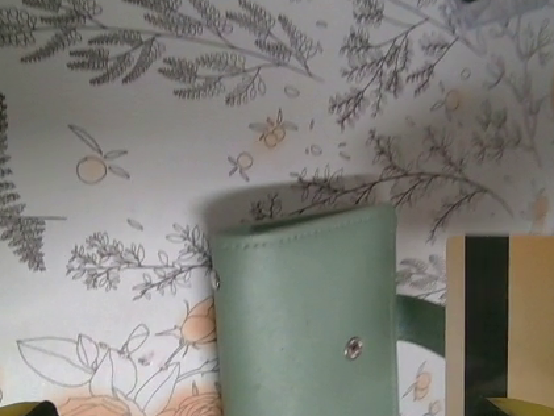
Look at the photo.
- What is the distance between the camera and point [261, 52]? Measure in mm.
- Roughly 177 mm.
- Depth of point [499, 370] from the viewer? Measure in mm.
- Roughly 159 mm.
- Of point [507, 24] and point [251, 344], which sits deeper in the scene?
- Point [507, 24].
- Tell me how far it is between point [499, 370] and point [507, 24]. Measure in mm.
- Roughly 166 mm.
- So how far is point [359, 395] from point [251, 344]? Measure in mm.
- Roughly 55 mm.
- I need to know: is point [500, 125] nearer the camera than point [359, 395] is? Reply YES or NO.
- NO.
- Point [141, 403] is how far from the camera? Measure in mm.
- Roughly 168 mm.
